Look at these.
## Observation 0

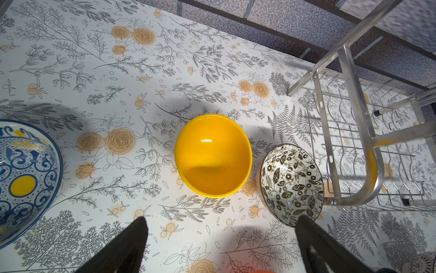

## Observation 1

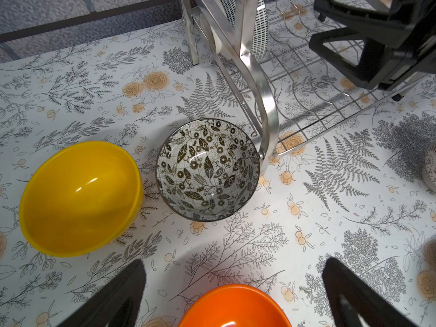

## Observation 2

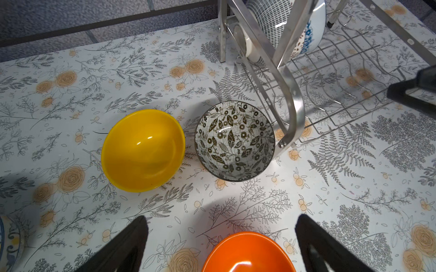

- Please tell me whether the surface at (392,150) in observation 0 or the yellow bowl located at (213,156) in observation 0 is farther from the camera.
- The surface at (392,150) in observation 0
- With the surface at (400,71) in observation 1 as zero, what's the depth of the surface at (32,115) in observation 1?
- 14.9 cm
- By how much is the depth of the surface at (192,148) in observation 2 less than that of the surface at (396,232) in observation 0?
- 7.1 cm
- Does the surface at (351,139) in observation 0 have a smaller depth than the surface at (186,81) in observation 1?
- No
